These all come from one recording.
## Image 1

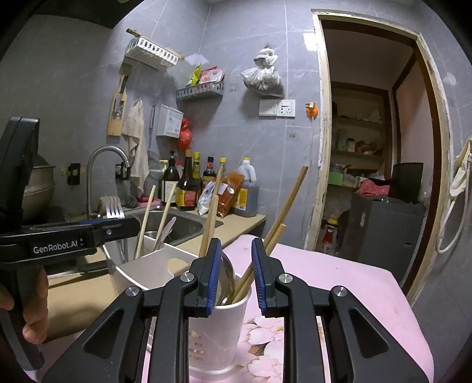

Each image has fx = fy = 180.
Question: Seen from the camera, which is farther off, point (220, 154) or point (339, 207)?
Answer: point (339, 207)

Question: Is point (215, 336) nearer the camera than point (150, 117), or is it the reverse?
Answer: point (215, 336)

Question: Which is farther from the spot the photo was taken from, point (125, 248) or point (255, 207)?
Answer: point (255, 207)

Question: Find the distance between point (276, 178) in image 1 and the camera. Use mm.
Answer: 788mm

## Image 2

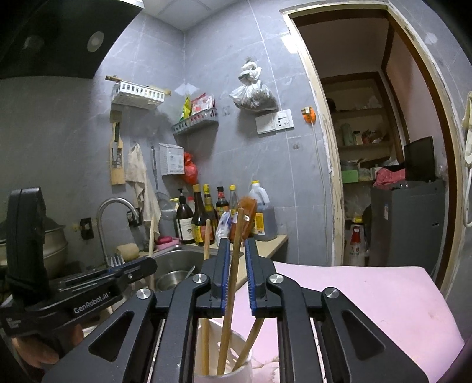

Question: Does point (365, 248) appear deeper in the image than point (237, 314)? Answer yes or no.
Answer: yes

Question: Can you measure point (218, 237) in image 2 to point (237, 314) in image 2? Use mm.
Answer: 436mm

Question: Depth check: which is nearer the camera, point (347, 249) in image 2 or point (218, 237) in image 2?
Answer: point (218, 237) in image 2

